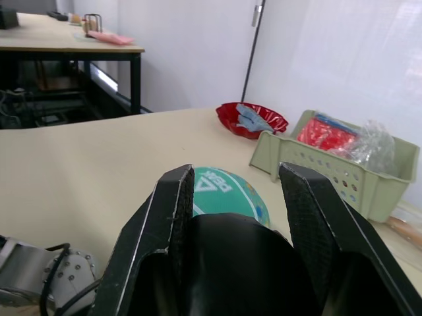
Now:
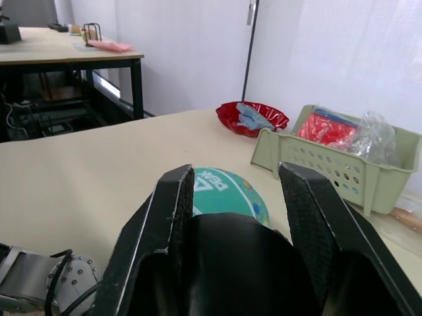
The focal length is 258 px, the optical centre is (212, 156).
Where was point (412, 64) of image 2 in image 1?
[413, 75]
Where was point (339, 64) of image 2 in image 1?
[341, 72]
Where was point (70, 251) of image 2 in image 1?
[68, 245]
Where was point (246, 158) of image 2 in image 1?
[244, 160]
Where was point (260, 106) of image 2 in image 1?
[260, 108]
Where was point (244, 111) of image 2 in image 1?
[244, 112]
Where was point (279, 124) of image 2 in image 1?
[278, 127]
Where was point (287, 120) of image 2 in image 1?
[286, 123]
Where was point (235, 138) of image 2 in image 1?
[234, 139]
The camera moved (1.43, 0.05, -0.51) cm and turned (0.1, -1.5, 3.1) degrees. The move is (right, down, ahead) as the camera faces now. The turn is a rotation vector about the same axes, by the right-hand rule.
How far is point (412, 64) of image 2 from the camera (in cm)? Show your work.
Match in image 1: (413, 75)
Lens distortion: small
Without the rotation = (413, 75) rotated by (-0.1, 1.5, -3.1) degrees = (419, 63)
Parallax in x = 419 − 412 = 7 px, too small to triangulate
Depth ≈ 66.7 cm
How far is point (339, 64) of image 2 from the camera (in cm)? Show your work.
Match in image 1: (341, 72)
Lens distortion: small
Without the rotation = (341, 72) rotated by (-0.1, 1.5, -3.1) degrees = (345, 64)
Parallax in x = 345 − 339 = 6 px, too small to triangulate
Depth ≈ 80.9 cm
